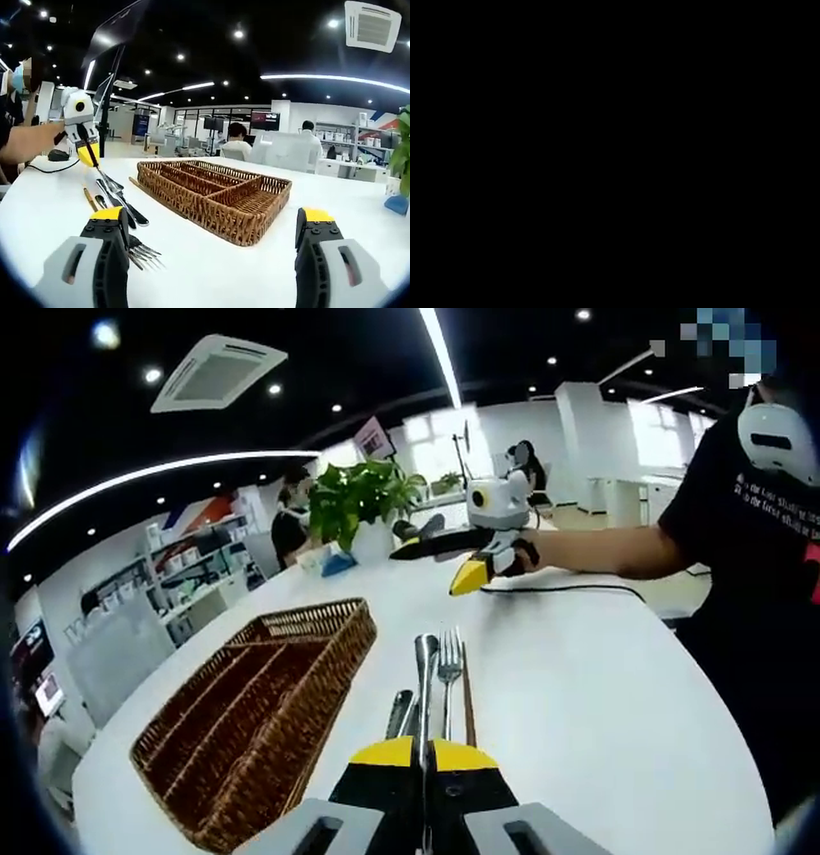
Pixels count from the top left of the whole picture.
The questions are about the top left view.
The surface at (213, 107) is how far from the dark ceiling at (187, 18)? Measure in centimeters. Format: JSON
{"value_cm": 334.7}
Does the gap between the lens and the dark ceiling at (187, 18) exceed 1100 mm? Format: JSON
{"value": true}
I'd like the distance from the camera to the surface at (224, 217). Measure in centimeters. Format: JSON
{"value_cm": 20.0}
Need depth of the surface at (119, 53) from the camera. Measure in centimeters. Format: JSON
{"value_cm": 65.0}
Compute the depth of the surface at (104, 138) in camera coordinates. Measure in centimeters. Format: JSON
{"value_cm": 72.8}
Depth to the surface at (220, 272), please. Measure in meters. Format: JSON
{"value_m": 0.134}
